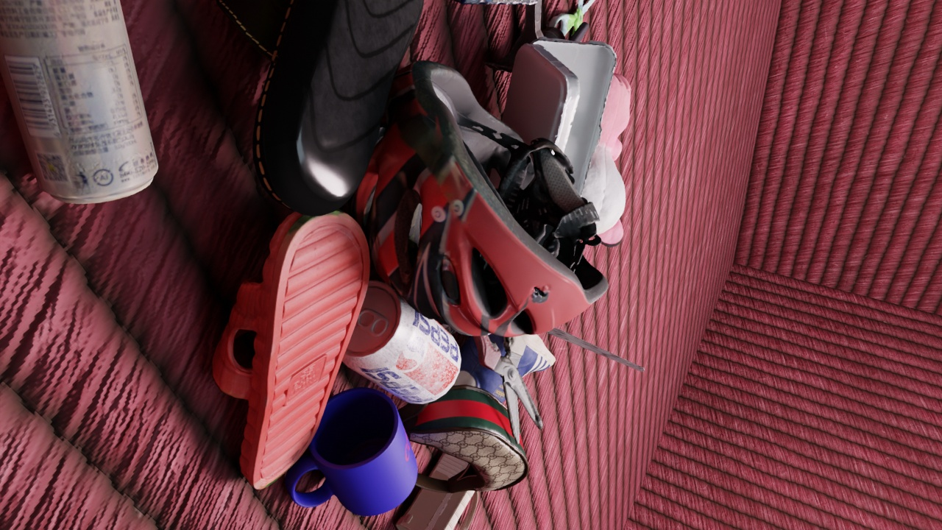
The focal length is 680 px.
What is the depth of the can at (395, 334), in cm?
59.8
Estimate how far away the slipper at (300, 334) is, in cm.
47.9
